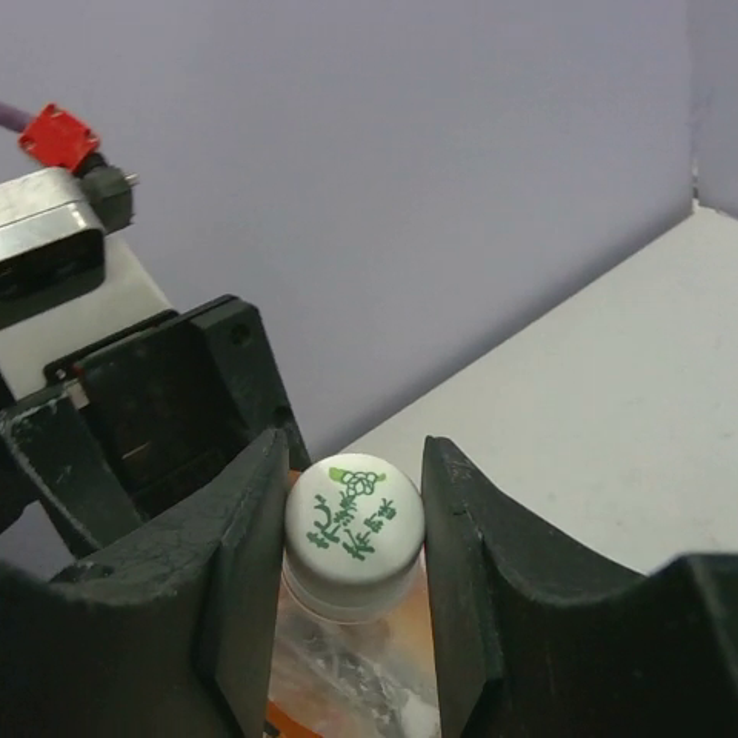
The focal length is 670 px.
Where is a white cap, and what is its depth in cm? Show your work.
Location: (352, 518)
Edges: (351, 622), (356, 454)
Apparent span = √((356 - 351)² + (622 - 454)²) = 168 px
Actual span ≈ 3.3 cm
Distance = focal length · actual span / apparent span = 670 · 3.3 / 168 = 13.2 cm
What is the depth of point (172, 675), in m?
0.061
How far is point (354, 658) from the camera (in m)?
0.164
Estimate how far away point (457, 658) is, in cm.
9.5
